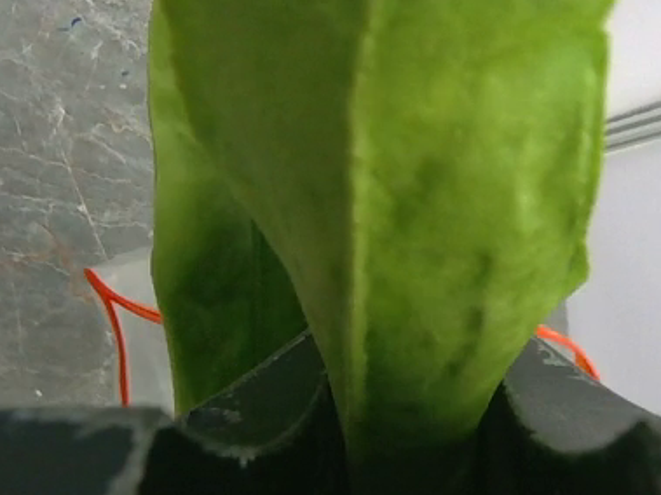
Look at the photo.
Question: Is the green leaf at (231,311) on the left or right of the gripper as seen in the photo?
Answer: left

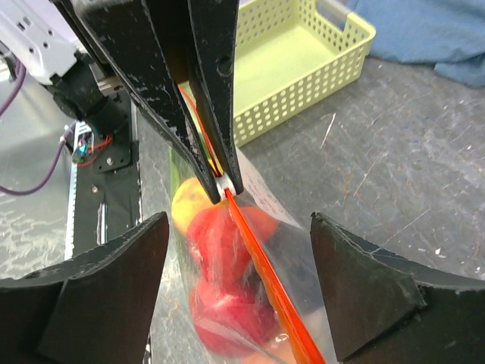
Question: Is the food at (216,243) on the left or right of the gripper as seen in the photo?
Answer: left

